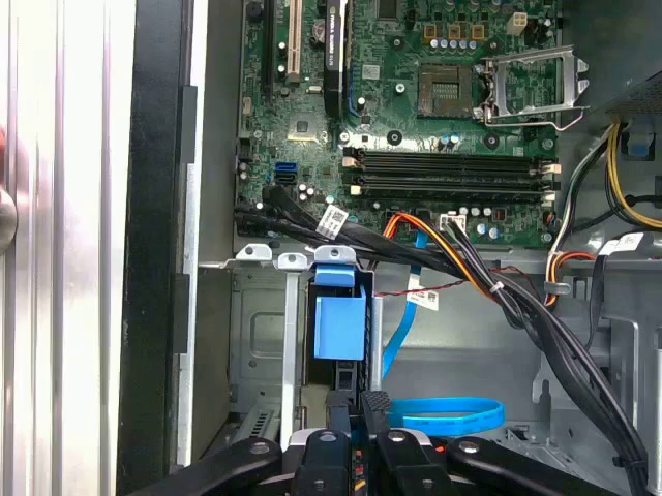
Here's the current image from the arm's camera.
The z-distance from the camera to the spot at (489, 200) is 12.1 inches.
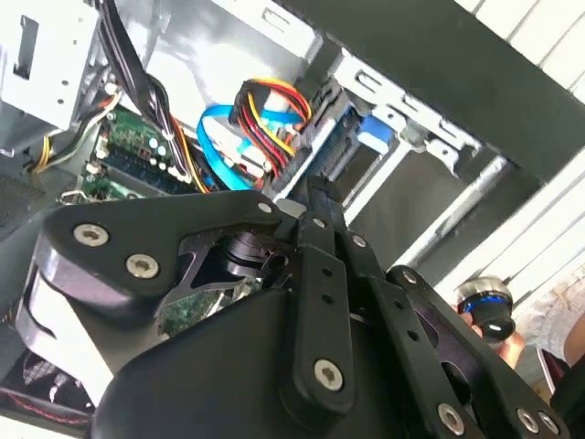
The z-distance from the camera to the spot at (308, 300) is 3.1 inches.
